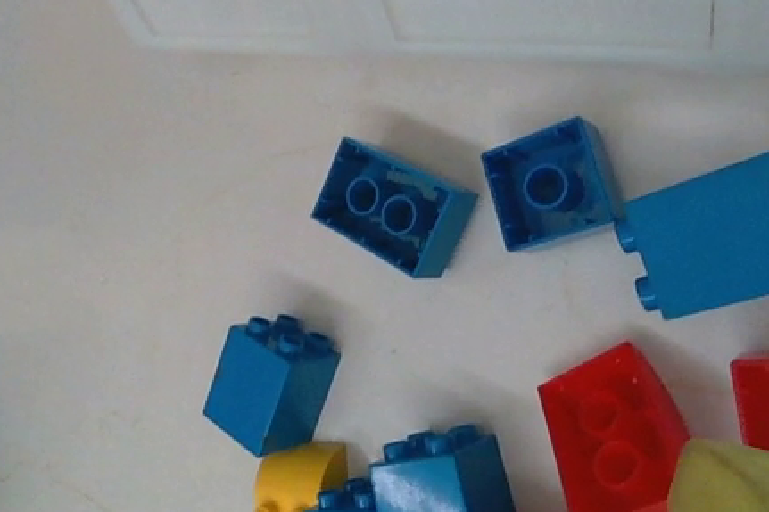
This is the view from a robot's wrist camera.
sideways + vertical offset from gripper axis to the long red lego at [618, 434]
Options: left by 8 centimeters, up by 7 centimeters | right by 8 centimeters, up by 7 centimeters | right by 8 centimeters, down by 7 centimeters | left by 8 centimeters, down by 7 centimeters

right by 8 centimeters, down by 7 centimeters

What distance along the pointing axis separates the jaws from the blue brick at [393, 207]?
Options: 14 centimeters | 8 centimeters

14 centimeters

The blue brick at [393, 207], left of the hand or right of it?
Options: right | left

right

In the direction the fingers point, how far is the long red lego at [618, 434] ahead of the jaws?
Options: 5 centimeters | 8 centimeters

8 centimeters

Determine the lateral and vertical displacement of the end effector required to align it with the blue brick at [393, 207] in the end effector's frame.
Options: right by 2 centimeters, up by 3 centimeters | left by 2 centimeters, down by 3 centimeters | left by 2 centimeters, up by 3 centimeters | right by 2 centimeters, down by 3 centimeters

right by 2 centimeters, down by 3 centimeters

